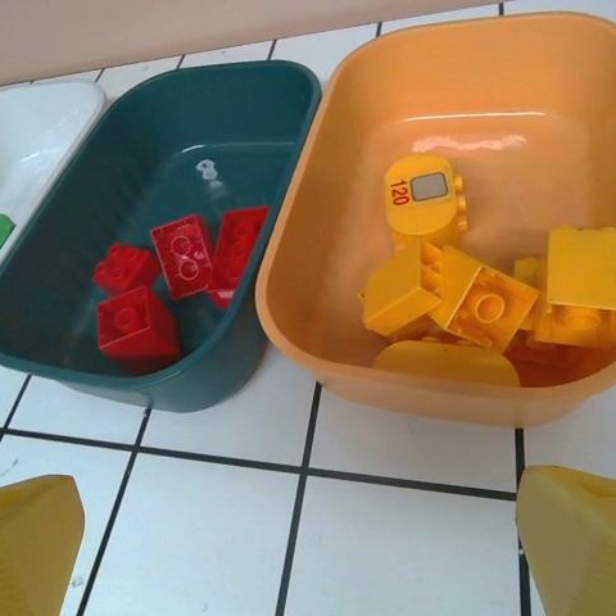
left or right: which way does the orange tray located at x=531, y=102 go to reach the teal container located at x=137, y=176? left
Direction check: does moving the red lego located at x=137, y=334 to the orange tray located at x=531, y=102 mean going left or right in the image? right
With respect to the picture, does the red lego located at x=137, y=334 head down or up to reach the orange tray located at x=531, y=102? up
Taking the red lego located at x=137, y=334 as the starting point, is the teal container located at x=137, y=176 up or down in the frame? up
